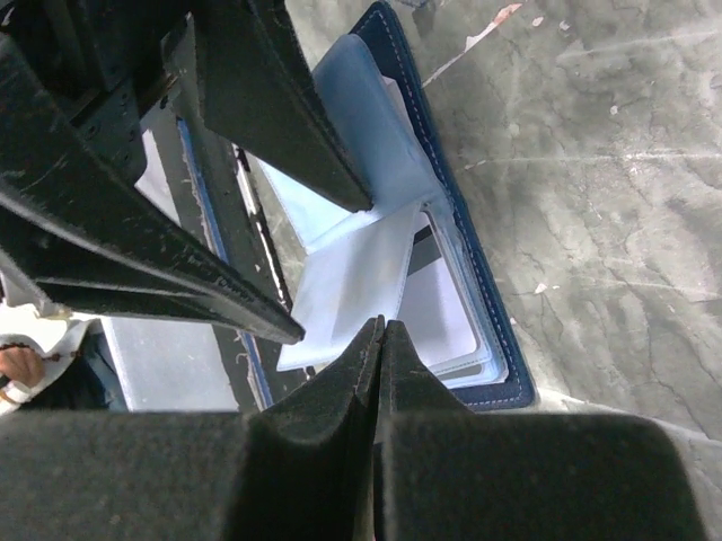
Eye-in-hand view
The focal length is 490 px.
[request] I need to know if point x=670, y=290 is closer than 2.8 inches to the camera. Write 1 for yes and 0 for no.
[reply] 0
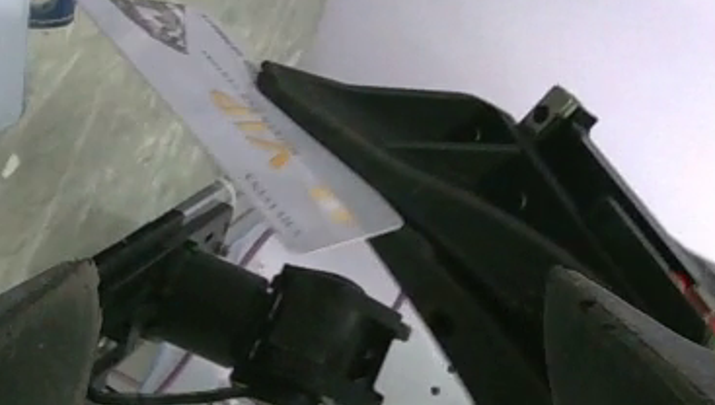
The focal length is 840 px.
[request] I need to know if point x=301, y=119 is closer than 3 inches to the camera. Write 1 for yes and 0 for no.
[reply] 0
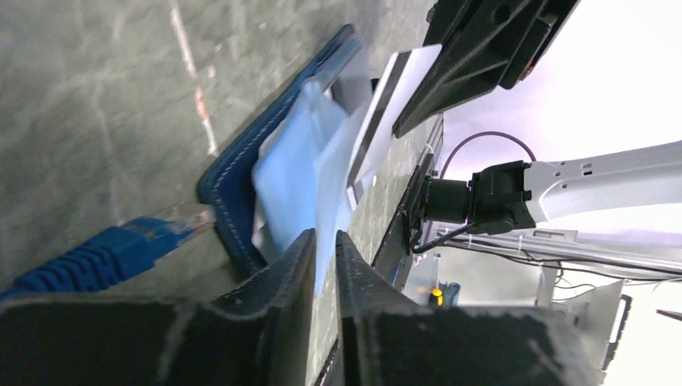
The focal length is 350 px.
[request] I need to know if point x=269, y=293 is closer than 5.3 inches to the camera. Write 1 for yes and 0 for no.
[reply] 1
